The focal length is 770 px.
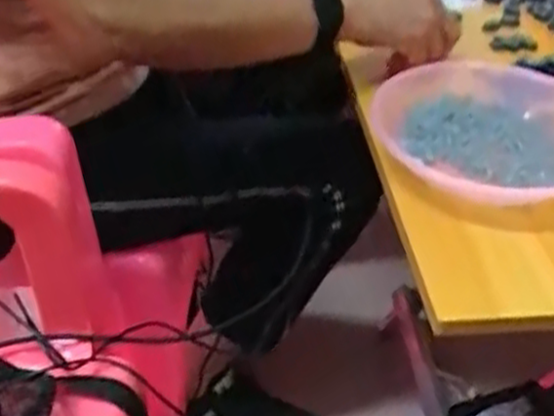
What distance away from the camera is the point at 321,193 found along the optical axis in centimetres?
72.7

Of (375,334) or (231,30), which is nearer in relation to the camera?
(231,30)

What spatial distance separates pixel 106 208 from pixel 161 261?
0.394 ft

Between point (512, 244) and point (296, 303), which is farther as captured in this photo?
point (296, 303)

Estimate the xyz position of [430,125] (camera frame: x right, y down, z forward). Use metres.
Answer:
(0.126, -0.068, 0.631)

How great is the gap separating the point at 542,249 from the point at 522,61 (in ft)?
0.835

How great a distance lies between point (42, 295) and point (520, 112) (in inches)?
21.13

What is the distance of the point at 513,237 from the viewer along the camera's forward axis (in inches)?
21.55

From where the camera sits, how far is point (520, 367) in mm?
1033

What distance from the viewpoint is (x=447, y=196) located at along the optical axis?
555 mm

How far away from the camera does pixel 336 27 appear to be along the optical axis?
646 millimetres

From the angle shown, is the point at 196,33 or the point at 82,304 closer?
the point at 196,33

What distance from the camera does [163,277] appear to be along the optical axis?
0.859 m

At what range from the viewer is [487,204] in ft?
1.838

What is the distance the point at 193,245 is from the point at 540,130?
0.379m

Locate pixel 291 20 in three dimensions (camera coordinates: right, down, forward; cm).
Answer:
(1.5, -20.1, 83.0)

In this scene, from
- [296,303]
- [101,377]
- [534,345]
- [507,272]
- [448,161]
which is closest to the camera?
[507,272]

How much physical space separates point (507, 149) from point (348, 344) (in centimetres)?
50.1

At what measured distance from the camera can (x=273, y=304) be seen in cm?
79.7

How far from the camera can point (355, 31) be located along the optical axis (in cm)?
67.7

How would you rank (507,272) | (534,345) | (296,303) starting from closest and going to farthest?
(507,272) → (296,303) → (534,345)

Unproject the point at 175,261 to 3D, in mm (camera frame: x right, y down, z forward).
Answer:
(-112, 58, 843)

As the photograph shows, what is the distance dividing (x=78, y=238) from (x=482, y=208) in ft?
1.294
